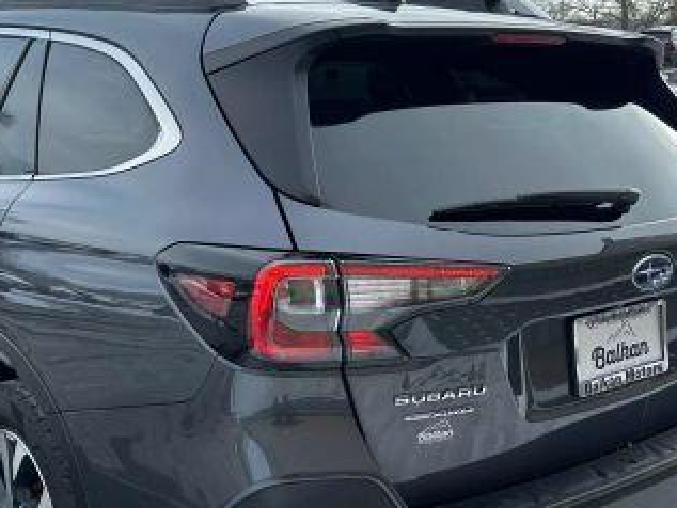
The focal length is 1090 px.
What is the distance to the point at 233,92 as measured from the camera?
243 centimetres

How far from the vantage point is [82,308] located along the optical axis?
2.53 meters

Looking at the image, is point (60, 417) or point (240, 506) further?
point (60, 417)

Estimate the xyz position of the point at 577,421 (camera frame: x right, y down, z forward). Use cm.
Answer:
(55, 39, 250)

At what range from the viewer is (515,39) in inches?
109

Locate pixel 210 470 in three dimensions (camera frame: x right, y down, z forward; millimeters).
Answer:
(-263, 445, 2200)

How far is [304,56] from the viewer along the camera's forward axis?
2397mm

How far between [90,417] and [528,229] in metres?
1.09

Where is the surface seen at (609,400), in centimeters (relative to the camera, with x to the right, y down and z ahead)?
(64, 35, 257)

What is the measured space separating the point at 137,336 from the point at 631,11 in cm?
6716

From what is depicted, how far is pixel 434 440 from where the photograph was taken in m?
2.24

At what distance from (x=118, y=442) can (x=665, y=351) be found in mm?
1360

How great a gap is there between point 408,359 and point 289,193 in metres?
0.42

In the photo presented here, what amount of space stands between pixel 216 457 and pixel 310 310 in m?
0.37

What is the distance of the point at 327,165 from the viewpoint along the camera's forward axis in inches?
91.7

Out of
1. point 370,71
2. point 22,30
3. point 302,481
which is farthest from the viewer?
point 22,30

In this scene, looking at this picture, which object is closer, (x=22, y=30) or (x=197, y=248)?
(x=197, y=248)

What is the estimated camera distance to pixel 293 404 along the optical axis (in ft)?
6.92

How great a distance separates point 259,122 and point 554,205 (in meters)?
0.70

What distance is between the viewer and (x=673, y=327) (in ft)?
8.99

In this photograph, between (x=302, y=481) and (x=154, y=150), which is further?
(x=154, y=150)

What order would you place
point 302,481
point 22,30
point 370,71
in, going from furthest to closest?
1. point 22,30
2. point 370,71
3. point 302,481

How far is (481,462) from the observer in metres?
2.33
